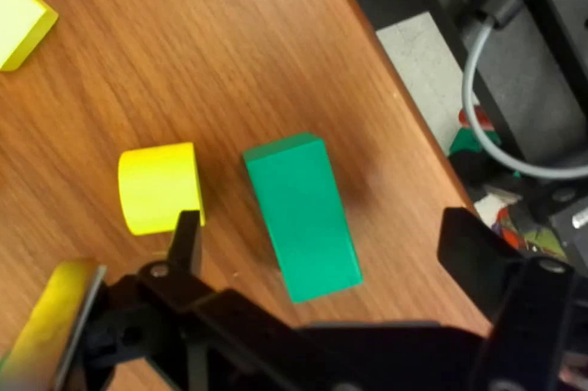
Edge to edge, the yellow rounded block at x=158, y=189 spans 3.3 centimetres.
The 3D distance between the yellow rounded block at x=158, y=189 and the green rectangular block at x=305, y=222 comes to 6.1 centimetres.
